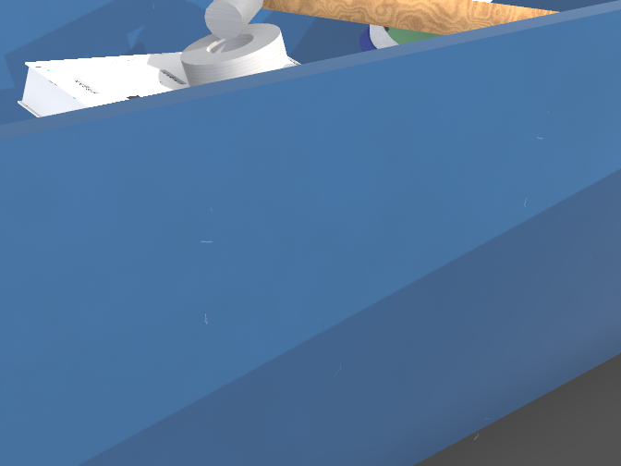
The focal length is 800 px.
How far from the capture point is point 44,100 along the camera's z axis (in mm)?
470

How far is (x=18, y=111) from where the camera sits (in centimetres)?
61.1

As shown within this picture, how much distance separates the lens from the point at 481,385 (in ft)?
1.358

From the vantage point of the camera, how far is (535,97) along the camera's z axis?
13.21 inches

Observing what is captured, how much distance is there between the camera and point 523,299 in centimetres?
40.1

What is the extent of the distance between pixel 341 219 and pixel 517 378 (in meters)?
0.186

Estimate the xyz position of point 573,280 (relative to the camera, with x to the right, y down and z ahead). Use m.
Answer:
(0.137, 0.025, 0.421)

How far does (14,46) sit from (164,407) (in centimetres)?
39.6

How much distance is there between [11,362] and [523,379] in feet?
0.939

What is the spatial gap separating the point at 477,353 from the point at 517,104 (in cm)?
13.1

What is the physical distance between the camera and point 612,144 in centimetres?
38.5

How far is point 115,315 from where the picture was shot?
0.259 meters

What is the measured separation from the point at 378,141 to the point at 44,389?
0.470 feet

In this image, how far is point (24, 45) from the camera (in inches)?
23.31

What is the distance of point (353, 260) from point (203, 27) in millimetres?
416

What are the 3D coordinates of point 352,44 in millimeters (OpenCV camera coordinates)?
(40, -181, 773)

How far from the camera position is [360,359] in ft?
1.132

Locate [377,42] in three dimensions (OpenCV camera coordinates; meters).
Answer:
(0.051, -0.146, 0.616)
